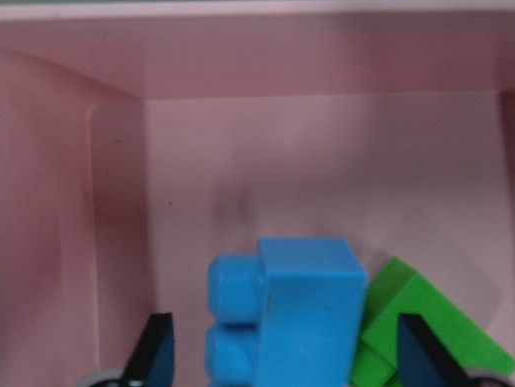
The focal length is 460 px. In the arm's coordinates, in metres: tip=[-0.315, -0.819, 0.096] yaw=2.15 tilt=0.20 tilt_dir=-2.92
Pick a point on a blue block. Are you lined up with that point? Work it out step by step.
Blue block: at (286, 304)
Where the gripper would land: (290, 327)
Error right in the picture ≈ -0.001 m
Error up in the picture ≈ 0.008 m
Picture right, in the arm's axes = (cos(yaw), sin(yaw)) = (cos(2.15), sin(2.15)) = (-0.547, 0.837)
Picture up, in the arm's axes = (-sin(yaw), cos(yaw)) = (-0.837, -0.547)
Move = error right × picture right + error up × picture up = -0.001 × (-0.547, 0.837) + 0.008 × (-0.837, -0.547) = (-0.006, -0.005) m
Target = tip + move = (-0.315, -0.819) + (-0.006, -0.005) = (-0.321, -0.824) m
Length of the move = √((-0.006)² + (-0.005)²) = 0.008 m
Lined up (within 0.02 m)? 0.008 < 0.02, so yes
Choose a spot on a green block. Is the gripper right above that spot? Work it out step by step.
Green block: at (398, 290)
Where the gripper would land: (290, 327)
Error right in the picture ≈ 0.054 m
Error up in the picture ≈ 0.003 m
Picture right, in the arm's axes = (cos(yaw), sin(yaw)) = (cos(2.15), sin(2.15)) = (-0.547, 0.837)
Picture up, in the arm's axes = (-sin(yaw), cos(yaw)) = (-0.837, -0.547)
Move = error right × picture right + error up × picture up = 0.054 × (-0.547, 0.837) + 0.003 × (-0.837, -0.547) = (-0.032, 0.044) m
Target = tip + move = (-0.315, -0.819) + (-0.032, 0.044) = (-0.347, -0.775) m
Length of the move = √((-0.032)² + 0.044²) = 0.054 m
Lined up (within 0.02 m)? 0.054 ≥ 0.02, so no
